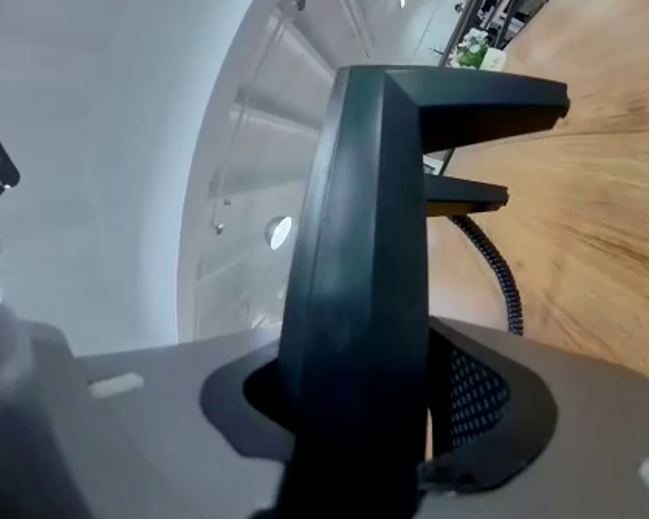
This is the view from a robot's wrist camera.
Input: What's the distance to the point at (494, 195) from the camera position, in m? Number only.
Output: 0.124
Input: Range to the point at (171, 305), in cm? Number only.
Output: 194.9
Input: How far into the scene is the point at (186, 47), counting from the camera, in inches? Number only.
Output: 41.9
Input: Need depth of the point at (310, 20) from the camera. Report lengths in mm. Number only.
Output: 2692
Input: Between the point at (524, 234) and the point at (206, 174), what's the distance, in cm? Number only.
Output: 175.1
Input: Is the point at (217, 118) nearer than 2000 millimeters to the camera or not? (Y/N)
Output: Y.
